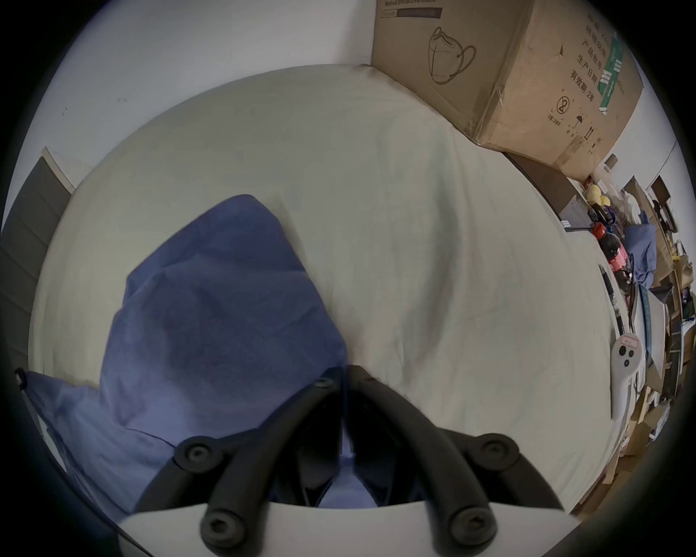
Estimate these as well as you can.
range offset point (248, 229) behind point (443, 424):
3.4 cm
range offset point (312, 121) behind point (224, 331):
10.5 cm
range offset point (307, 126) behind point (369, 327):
9.0 cm
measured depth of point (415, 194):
15.7 cm
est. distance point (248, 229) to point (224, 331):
6.7 cm
